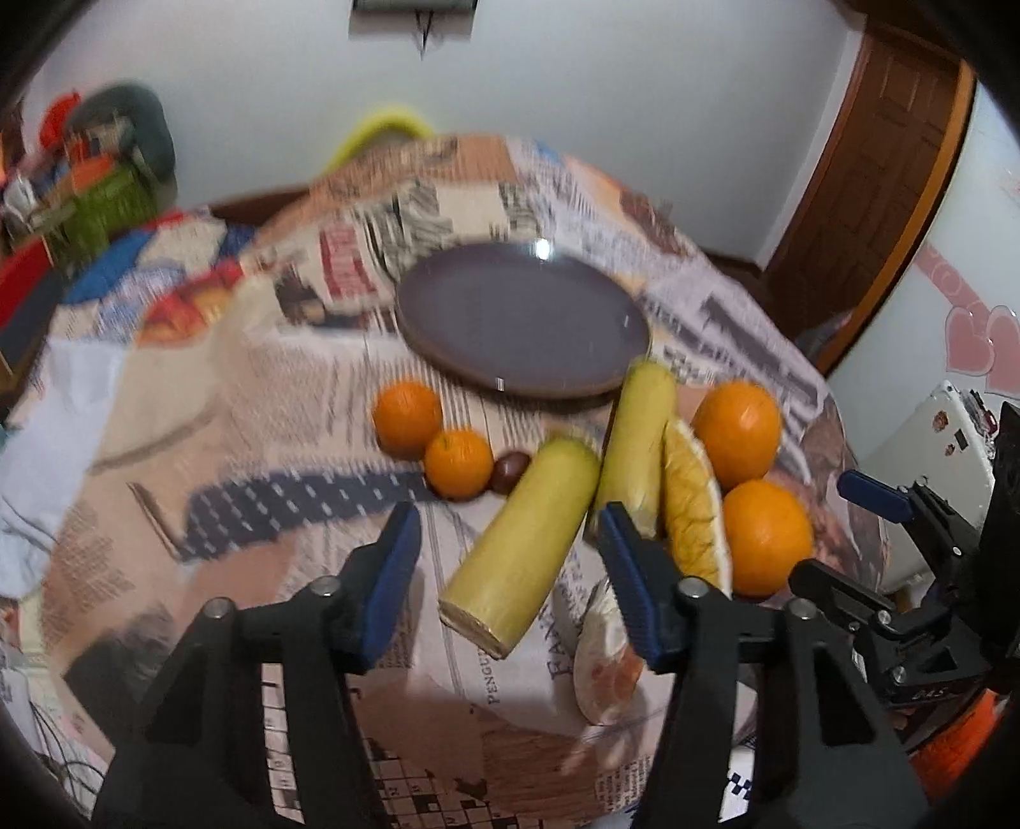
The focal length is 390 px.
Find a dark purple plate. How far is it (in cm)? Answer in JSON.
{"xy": [523, 319], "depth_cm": 29.0}
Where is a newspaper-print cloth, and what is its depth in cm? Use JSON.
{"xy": [255, 415], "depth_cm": 18.5}
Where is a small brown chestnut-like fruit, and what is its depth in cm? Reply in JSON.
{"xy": [510, 472], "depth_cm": 19.1}
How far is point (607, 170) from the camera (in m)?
1.422
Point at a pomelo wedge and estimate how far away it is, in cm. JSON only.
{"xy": [692, 504], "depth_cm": 14.8}
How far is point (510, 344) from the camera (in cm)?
26.8
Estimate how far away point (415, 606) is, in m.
0.146
